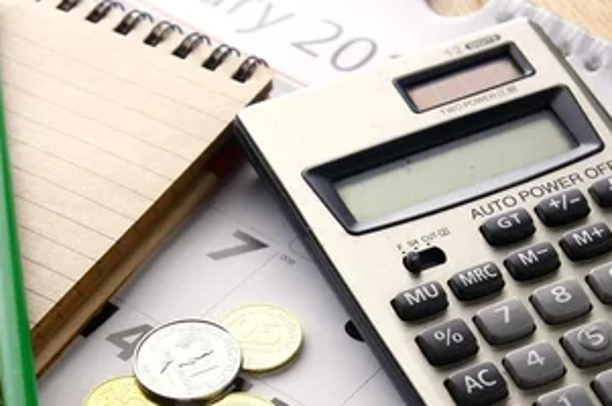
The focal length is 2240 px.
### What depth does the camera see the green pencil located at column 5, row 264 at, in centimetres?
49.2 cm or so.

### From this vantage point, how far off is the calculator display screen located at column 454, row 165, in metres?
Maybe 0.515 m.

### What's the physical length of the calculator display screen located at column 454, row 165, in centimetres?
That's around 5.4 cm.

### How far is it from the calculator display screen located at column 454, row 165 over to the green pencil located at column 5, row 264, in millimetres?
Roughly 106 mm in a straight line.

